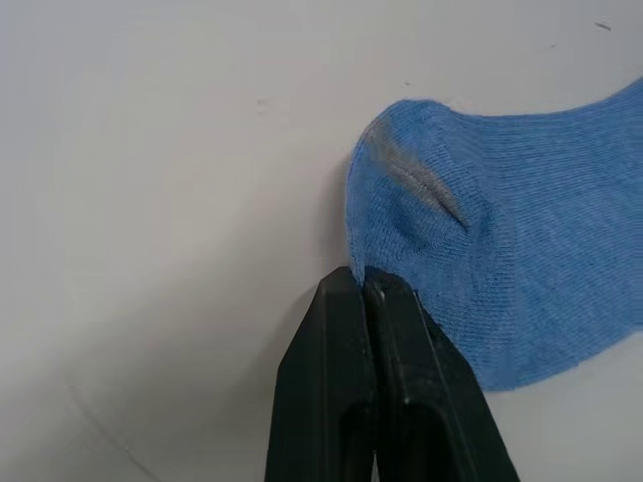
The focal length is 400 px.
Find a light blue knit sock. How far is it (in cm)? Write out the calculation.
Pixel: (505, 216)
Edge pixels: (491, 117), (515, 386)
Span in the image = sqrt((515 - 491)^2 + (386 - 117)^2) = 270 px
True span ≈ 7.9 cm
Depth = focal length * true span / span in the image = 400 * 7.9 / 270 = 11.7 cm
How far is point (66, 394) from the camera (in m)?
0.09
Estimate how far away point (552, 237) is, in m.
0.12
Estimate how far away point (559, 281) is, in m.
0.11
